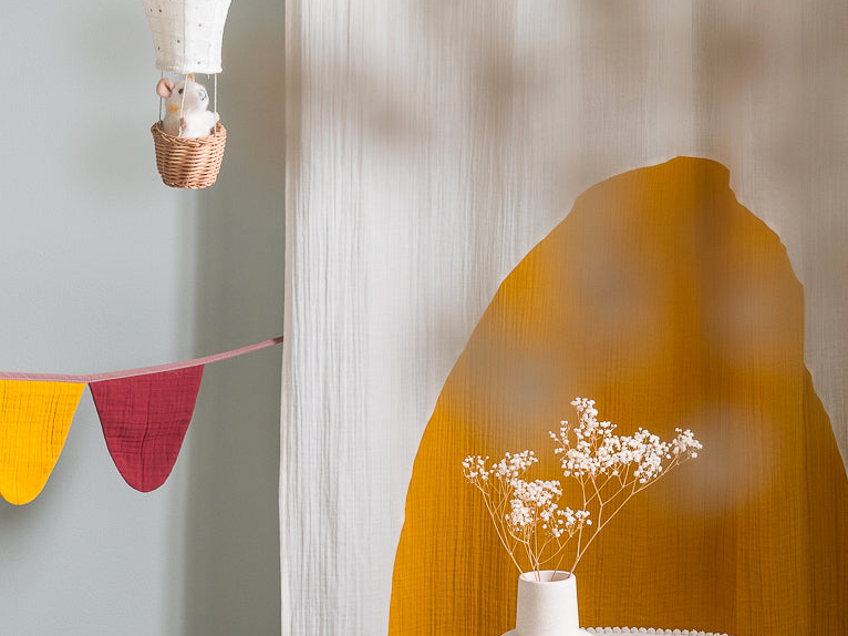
Query: What's the distance to the dried baby's breath flower at (x=591, y=474) from the camera position?
A) 0.9 meters
B) 1.8 meters
C) 3.6 meters
Result: C
